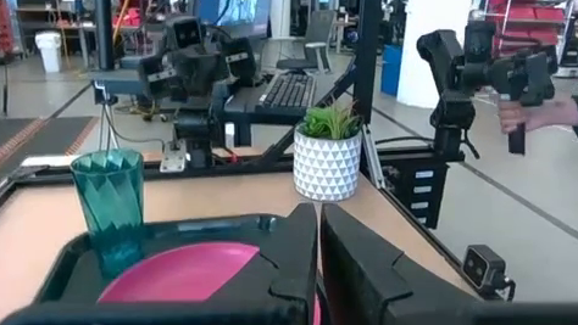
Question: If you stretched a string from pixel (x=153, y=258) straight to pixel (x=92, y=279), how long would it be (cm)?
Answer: It comes to 10.8 centimeters.

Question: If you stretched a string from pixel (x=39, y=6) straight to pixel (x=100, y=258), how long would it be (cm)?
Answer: It comes to 545.7 centimeters.

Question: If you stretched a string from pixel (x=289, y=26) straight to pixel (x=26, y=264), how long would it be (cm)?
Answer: It comes to 441.1 centimeters.

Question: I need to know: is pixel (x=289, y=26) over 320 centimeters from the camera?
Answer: Yes

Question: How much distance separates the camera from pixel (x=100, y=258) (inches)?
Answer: Approximately 21.5 inches.

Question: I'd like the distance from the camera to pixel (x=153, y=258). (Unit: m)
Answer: Estimated at 0.501 meters.

